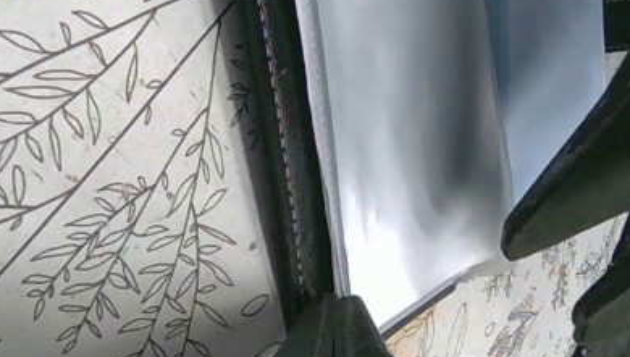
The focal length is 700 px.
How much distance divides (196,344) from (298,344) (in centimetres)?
2.7

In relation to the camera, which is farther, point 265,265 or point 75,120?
point 265,265

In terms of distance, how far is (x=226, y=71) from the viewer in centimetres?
13.0

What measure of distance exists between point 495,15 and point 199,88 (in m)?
0.099

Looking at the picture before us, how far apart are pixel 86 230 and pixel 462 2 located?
0.112m

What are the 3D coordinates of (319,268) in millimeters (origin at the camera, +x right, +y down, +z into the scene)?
(1, 19, 145)

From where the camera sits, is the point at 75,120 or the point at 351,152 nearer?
the point at 75,120

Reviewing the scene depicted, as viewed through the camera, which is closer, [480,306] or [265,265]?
[265,265]

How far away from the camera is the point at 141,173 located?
11.8 cm

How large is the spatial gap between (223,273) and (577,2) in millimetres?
154

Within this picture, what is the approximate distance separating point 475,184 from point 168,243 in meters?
0.093

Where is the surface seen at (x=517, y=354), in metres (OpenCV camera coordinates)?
(0.070, 0.061, 0.234)

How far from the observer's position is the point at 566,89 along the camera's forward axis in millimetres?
218

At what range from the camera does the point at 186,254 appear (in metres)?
0.125

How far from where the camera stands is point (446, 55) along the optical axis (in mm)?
172

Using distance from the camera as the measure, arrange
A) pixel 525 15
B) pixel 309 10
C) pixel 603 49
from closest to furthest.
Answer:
pixel 309 10 → pixel 525 15 → pixel 603 49

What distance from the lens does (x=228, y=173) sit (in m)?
0.132

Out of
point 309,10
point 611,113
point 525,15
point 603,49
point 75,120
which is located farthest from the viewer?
point 603,49

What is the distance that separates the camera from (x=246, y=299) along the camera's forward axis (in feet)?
0.449

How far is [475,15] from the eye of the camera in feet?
0.595

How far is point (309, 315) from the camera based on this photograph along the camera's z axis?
0.126m

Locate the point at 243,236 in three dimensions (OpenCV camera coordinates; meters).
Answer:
(-0.014, 0.011, 0.136)
